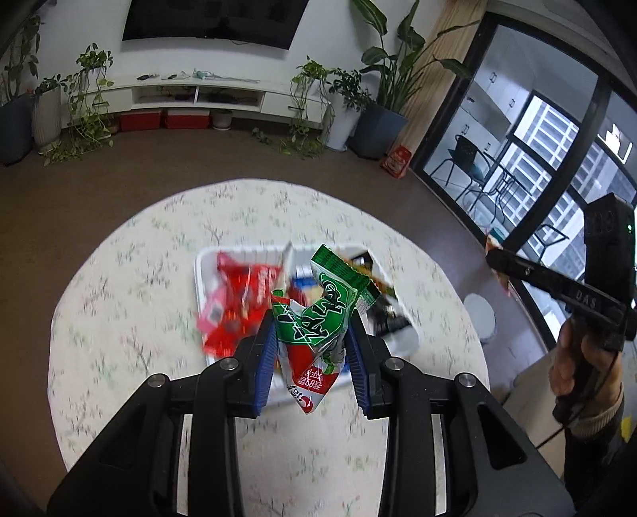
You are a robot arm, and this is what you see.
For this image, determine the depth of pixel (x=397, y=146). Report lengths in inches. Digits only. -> 84.4
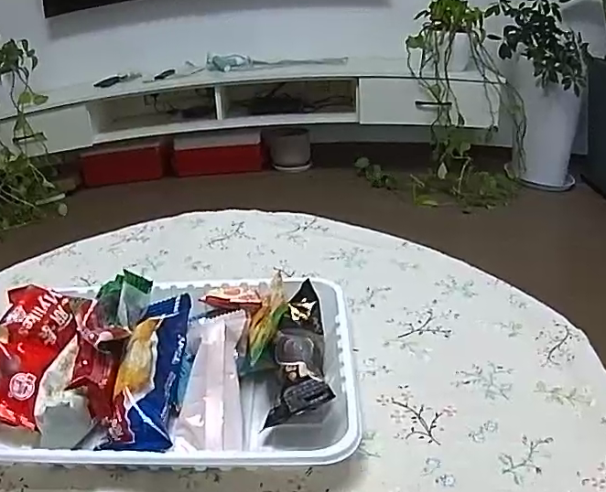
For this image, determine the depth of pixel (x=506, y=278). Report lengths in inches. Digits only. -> 58.1
